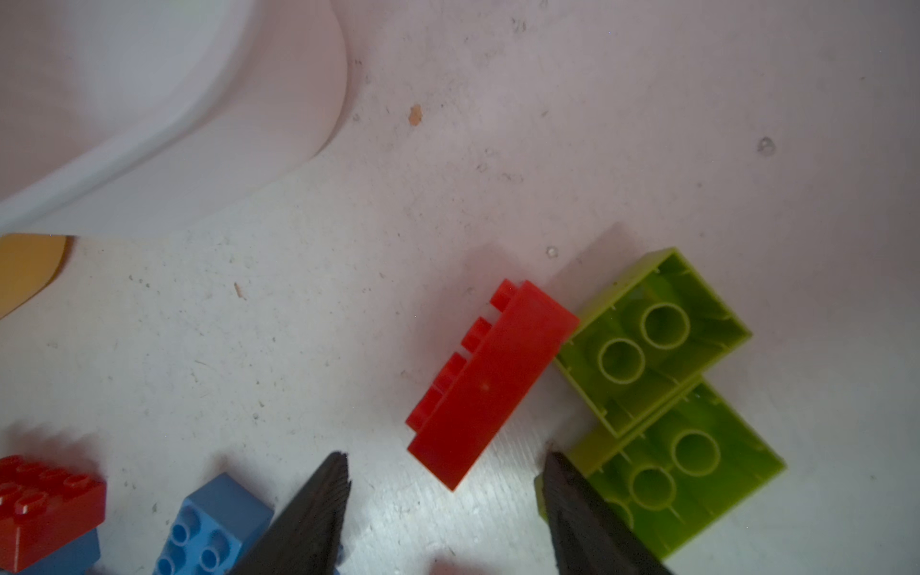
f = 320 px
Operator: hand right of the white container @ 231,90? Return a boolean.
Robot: true
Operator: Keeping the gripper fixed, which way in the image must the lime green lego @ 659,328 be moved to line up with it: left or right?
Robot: left
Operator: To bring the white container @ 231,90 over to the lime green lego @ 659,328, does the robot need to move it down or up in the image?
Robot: down
